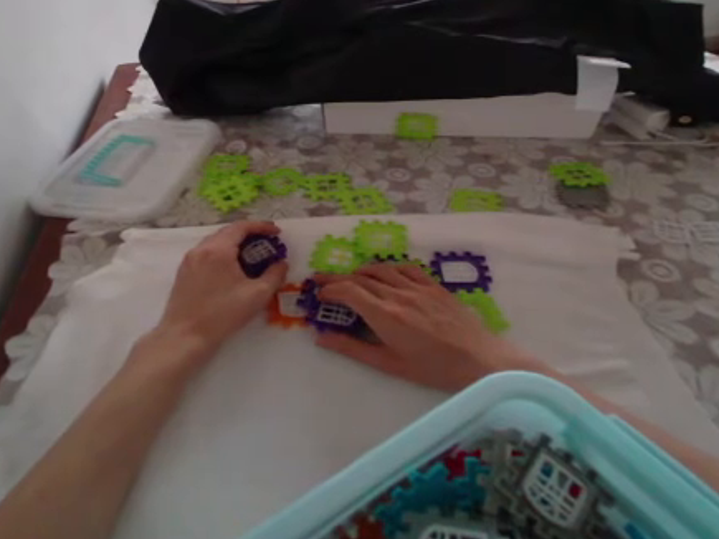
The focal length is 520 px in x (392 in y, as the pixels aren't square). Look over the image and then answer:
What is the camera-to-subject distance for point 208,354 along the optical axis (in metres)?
0.44

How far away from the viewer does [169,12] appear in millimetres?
584

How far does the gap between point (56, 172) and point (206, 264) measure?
0.35 meters

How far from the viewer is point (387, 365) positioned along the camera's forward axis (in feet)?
1.53

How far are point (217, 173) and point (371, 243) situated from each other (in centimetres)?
23.7

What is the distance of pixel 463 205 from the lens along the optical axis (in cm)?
60.1

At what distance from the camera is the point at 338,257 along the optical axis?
0.54m

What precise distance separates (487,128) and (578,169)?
0.13m

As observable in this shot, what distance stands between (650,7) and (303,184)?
490 millimetres

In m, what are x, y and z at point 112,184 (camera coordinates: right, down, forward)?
(-0.308, -0.132, 0.617)

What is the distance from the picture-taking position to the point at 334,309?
19.56 inches

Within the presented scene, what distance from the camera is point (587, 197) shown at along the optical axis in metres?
0.61

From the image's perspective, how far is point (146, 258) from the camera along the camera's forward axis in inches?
20.04

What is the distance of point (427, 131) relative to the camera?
0.67 meters

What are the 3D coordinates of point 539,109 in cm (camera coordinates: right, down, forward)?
(23.2, -26.7, 65.1)

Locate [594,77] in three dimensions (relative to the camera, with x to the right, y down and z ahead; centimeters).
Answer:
(25.6, -26.9, 54.1)
